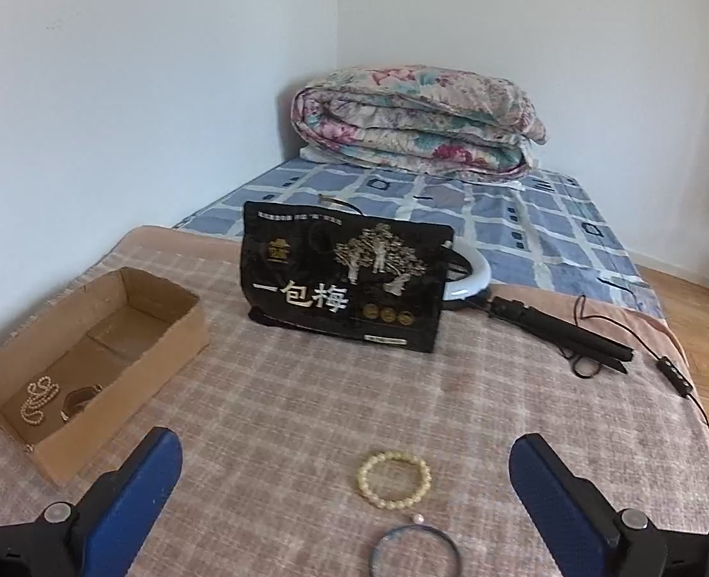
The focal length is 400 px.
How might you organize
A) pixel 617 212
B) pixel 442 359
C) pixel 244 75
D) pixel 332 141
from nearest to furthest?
1. pixel 442 359
2. pixel 244 75
3. pixel 332 141
4. pixel 617 212

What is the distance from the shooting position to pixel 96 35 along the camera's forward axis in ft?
1.468

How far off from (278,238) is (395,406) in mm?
221

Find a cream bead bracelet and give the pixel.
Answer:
[394,479]

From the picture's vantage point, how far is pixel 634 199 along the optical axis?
4.408ft

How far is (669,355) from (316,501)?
0.545 meters

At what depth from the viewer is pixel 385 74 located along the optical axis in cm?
101.9

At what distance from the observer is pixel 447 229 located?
1.284 ft

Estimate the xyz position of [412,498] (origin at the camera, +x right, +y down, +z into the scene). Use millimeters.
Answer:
(48, 170, 288)

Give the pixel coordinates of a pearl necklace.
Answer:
(38,398)

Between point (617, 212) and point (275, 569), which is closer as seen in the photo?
point (275, 569)

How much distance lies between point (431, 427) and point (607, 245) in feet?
2.501

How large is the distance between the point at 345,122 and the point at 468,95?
1.205 feet

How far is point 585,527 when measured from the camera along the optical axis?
60 mm

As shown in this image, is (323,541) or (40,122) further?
(40,122)

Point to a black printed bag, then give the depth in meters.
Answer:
[345, 283], 0.437 meters

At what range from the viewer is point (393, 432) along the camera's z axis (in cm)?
34.9

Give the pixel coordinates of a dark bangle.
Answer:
(414, 565)

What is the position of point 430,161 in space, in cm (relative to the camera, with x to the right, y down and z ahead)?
(22.1, -37.3, 110.6)

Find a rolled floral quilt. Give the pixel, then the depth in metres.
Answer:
(416, 124), 1.065 metres

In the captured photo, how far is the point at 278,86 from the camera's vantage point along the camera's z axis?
1.084m

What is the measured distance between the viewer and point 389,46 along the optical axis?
1.357 metres

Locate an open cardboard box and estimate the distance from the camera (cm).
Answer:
[181,341], 38.7 cm
